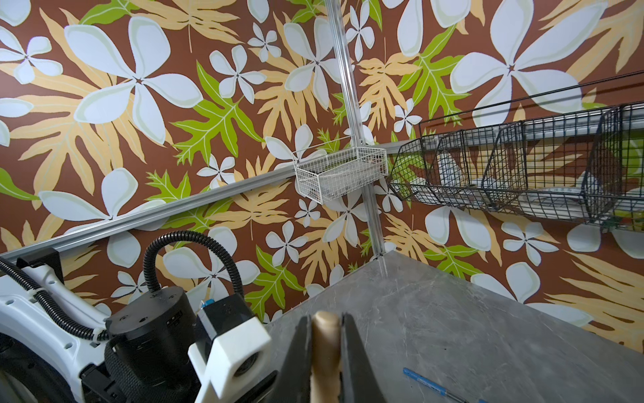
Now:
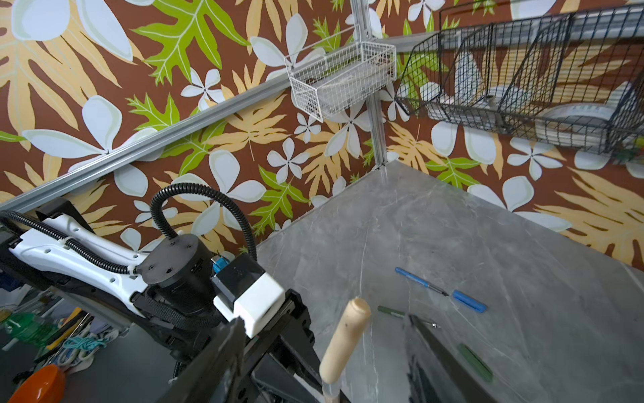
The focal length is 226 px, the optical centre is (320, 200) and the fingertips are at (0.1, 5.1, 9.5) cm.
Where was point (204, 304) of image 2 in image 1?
[168, 375]
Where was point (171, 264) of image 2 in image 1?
[146, 314]
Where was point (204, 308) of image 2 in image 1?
[166, 382]
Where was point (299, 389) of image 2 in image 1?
out of view
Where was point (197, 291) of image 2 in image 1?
[165, 351]
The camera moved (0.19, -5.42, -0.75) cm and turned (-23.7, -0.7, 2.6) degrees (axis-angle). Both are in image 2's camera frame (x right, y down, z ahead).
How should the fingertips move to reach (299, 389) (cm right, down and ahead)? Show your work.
Same point in image 1: out of view, so can't triangulate
Estimated depth ≈ 18.2 cm
Right of the camera ≈ -1.7 cm
Down from the camera ≈ 14.2 cm
Offset = (right, down, depth) - fingertips = (-1.7, 14.2, 18.2) - (0.1, 5.1, 9.5) = (-1.8, 9.1, 8.7) cm
Between the fingers? no
